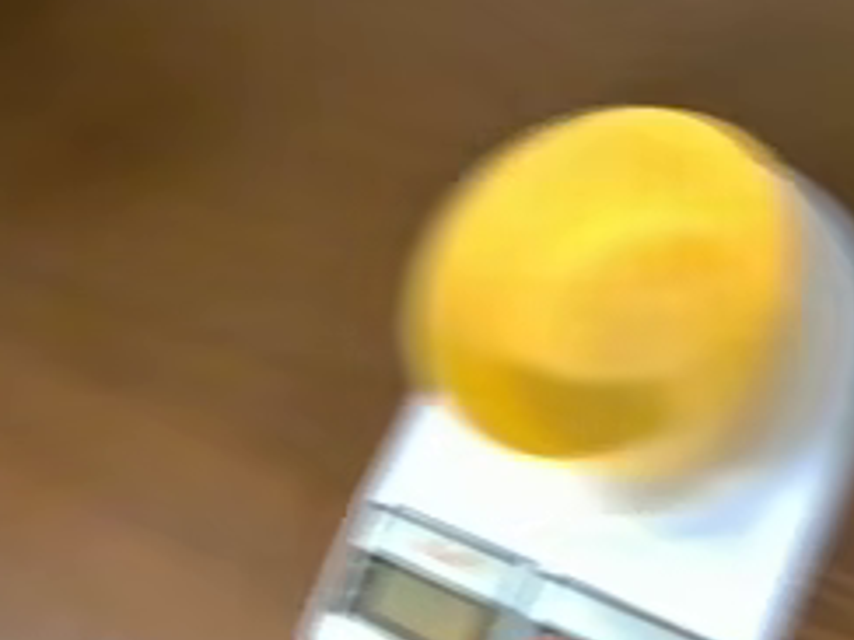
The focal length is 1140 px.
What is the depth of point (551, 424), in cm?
36.5
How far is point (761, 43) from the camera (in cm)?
46.5
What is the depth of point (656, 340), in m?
0.371
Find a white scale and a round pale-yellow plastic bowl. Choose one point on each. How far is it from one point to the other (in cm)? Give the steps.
White scale: at (551, 610), depth ≈ 36.7 cm
Round pale-yellow plastic bowl: at (596, 313), depth ≈ 38.6 cm
Offset across the image ≈ 9.8 cm
Depth offset = 38.6 - 36.7 = 1.9 cm
Total distance = sqrt(offset across the image^2 + depth offset^2) = sqrt(9.8^2 + 1.9^2) = 10.0 cm
